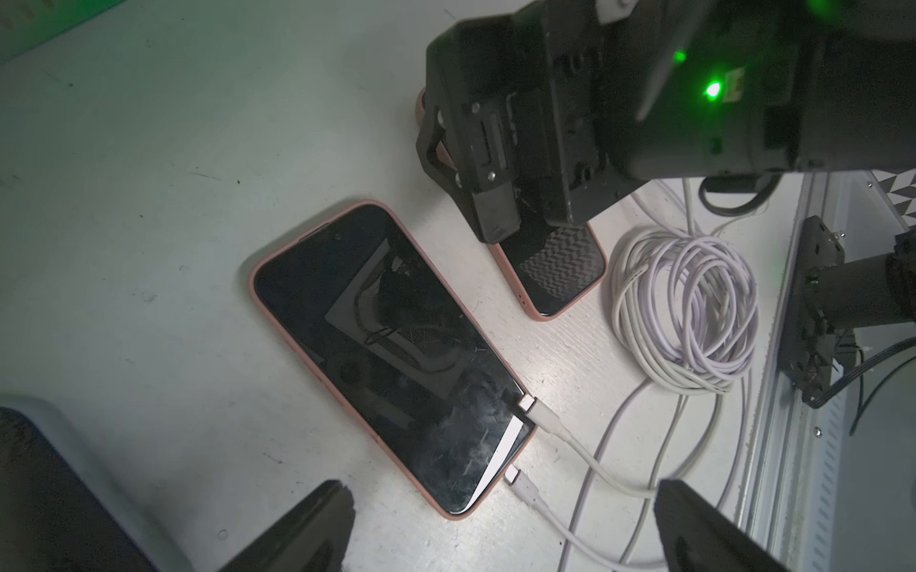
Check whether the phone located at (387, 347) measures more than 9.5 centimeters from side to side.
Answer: Nope
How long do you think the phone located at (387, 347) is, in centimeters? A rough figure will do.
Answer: 15 centimeters
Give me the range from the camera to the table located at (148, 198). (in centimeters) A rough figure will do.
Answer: 14 centimeters
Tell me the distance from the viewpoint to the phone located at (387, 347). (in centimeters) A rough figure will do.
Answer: 16 centimeters
